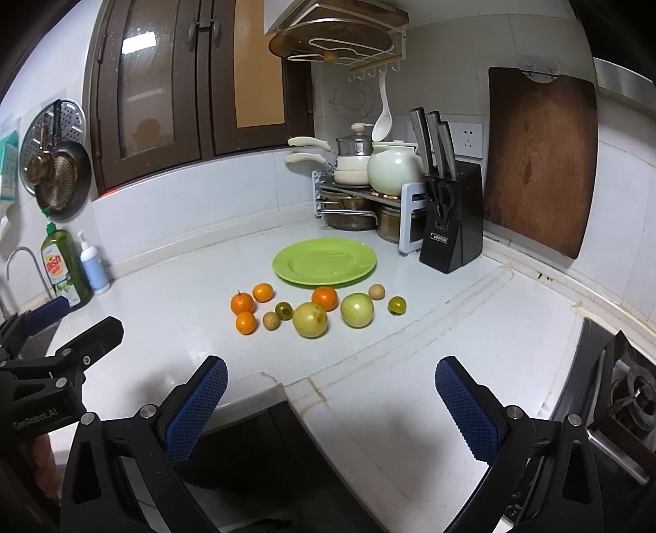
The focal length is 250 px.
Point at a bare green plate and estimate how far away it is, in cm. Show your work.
Location: (317, 261)
Opposite edges: (272, 264), (376, 258)
Apparent size = √((376 − 272)² + (264 − 258)²) = 104 px
Real size ≈ 21.9 cm
Depth = focal length × real size ÷ apparent size = 250 × 21.9 ÷ 104 = 52.6 cm
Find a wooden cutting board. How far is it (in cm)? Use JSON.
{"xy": [531, 208], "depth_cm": 40.2}
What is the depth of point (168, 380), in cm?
27.9
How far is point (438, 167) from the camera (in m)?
0.406
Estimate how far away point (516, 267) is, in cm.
49.2
